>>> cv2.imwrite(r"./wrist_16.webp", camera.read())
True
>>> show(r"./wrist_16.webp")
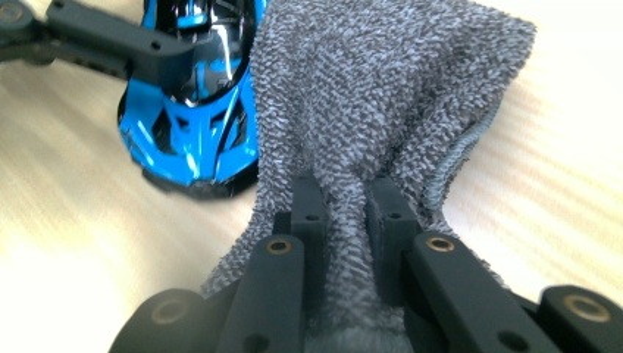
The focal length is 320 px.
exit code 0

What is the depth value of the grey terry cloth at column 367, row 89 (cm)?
about 8.8 cm
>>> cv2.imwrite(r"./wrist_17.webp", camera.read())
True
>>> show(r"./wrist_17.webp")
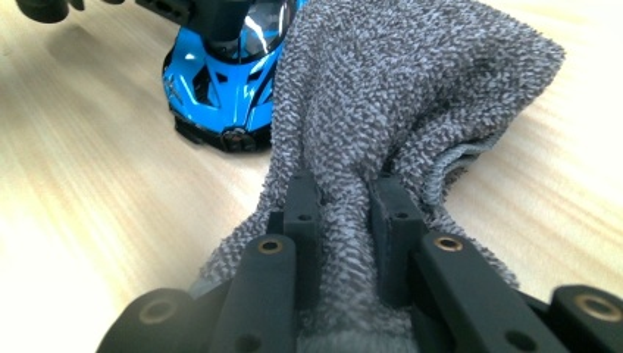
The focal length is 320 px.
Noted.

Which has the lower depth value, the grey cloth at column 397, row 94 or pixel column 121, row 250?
the grey cloth at column 397, row 94
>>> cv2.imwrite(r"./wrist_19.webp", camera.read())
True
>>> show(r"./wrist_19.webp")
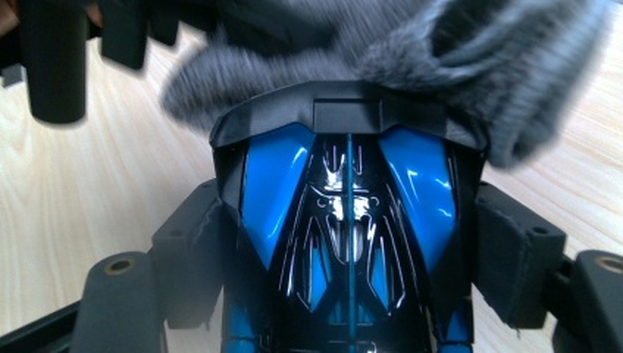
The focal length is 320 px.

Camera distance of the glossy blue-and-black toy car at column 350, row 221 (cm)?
about 7.7 cm
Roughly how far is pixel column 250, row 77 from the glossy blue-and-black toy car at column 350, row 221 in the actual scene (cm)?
about 6.8 cm
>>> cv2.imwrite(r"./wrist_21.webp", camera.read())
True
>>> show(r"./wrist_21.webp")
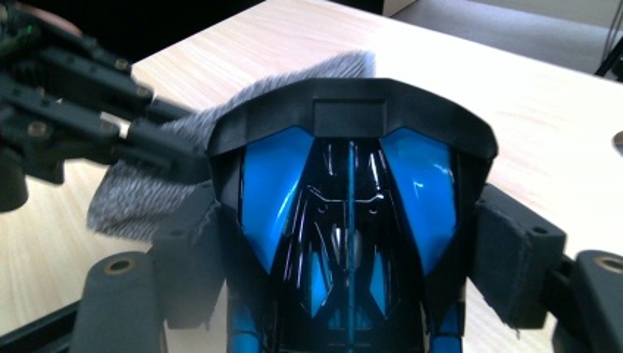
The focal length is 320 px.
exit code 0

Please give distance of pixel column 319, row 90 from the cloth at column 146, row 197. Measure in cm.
about 10.5 cm
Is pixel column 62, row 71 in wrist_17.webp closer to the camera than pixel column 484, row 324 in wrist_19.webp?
no
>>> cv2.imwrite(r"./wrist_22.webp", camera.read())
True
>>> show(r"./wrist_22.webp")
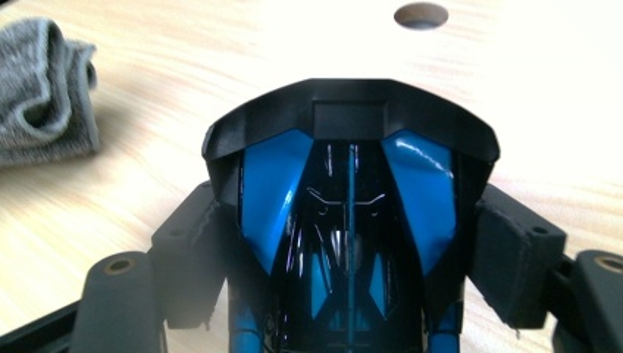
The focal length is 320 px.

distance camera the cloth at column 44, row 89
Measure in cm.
about 21.0 cm
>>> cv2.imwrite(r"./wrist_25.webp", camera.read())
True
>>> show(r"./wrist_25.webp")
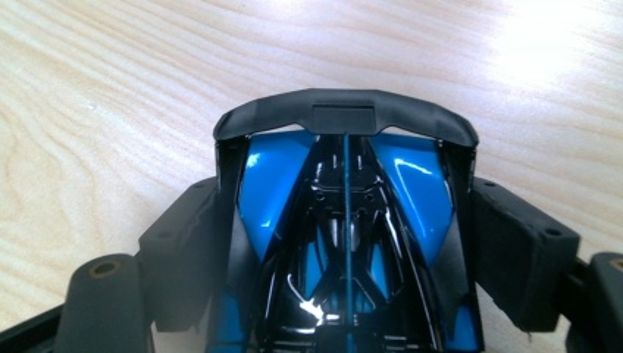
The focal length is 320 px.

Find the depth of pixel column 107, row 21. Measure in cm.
about 15.0 cm
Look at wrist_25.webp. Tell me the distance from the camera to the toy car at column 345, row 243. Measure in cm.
about 6.8 cm
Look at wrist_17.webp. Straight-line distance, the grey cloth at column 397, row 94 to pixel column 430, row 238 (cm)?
about 3.9 cm
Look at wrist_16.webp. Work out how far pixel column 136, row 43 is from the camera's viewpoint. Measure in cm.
about 9.8 cm
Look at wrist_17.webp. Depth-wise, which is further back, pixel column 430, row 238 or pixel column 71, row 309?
pixel column 71, row 309
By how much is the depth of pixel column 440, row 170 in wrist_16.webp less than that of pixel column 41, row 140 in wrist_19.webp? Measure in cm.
20.5 cm
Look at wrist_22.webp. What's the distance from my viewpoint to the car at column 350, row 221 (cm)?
about 7.7 cm
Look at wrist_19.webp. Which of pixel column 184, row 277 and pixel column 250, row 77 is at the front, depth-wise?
pixel column 184, row 277
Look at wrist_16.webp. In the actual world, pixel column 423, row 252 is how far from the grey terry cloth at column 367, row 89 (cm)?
about 4.7 cm
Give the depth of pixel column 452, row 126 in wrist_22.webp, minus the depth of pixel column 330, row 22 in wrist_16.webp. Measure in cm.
-2.6 cm
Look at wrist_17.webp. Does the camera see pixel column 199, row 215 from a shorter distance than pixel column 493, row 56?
no
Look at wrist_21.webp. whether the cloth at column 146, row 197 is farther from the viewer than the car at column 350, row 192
yes
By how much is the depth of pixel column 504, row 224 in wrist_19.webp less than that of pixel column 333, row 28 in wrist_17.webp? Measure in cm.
2.9 cm
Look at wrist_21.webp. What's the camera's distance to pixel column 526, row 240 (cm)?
about 6.5 cm
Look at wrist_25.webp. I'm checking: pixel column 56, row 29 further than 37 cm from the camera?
no
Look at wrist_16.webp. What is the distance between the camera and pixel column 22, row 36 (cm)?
about 9.2 cm
